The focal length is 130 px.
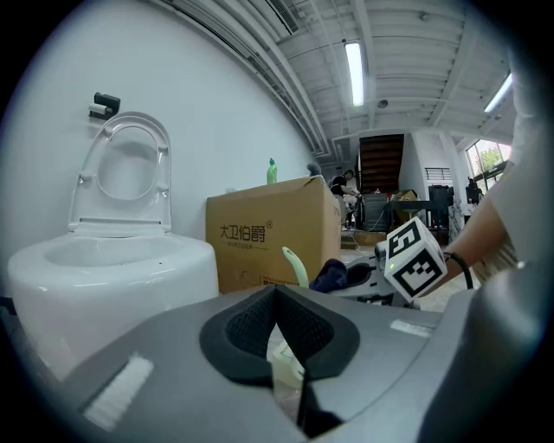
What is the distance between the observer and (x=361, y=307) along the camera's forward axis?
6.3 cm

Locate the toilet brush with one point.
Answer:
(286, 366)

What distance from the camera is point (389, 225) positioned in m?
2.197

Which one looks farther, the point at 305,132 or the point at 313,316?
the point at 305,132

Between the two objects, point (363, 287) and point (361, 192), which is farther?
point (361, 192)

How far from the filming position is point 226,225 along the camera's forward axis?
28.58 inches

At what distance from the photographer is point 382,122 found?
212.1 cm

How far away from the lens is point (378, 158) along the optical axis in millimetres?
3007

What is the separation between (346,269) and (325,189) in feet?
1.163

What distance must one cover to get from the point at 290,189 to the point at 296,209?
3.43 inches

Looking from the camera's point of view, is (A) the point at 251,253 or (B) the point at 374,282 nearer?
(B) the point at 374,282

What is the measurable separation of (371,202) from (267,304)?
3.243 m

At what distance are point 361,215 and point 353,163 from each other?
91.96 inches

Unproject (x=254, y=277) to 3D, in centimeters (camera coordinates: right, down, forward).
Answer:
(-10.8, 27.4, 60.9)

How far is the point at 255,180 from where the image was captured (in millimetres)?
1353

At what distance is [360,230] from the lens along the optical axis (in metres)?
2.691

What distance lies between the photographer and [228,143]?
3.379 feet

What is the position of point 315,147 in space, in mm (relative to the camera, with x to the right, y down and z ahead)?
(1049, -2028, 3214)
